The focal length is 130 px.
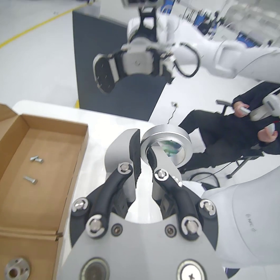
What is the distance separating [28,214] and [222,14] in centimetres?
774.9

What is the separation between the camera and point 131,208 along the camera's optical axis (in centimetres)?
38.8

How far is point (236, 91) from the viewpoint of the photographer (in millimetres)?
3469

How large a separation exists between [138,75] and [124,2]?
91.0cm

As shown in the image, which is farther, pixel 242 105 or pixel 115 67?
pixel 242 105

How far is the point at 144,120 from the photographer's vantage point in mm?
1449

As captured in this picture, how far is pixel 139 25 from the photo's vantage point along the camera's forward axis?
0.250 m

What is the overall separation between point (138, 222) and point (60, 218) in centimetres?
21.3

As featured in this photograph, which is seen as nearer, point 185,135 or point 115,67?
point 185,135

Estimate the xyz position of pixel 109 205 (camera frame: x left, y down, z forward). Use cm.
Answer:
(1.7, 3.7, 7.1)

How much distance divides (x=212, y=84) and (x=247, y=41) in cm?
401.3

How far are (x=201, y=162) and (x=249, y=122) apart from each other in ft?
1.593

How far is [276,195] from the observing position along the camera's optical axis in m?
0.243

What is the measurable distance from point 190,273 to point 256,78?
529mm

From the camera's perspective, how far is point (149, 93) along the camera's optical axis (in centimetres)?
116.7

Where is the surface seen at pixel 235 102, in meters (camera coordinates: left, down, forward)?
(-0.860, -0.335, 1.086)

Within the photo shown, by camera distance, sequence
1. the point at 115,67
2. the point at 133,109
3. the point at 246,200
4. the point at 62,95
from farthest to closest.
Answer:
the point at 62,95 > the point at 133,109 > the point at 246,200 > the point at 115,67

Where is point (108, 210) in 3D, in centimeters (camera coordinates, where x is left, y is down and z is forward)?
(1.7, 3.8, 6.8)

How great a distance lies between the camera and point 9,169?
1.169ft

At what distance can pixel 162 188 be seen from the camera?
8.2cm

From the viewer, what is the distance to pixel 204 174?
1.403 metres

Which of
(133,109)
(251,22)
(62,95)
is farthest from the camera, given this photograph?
(251,22)

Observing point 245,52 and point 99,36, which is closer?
point 245,52
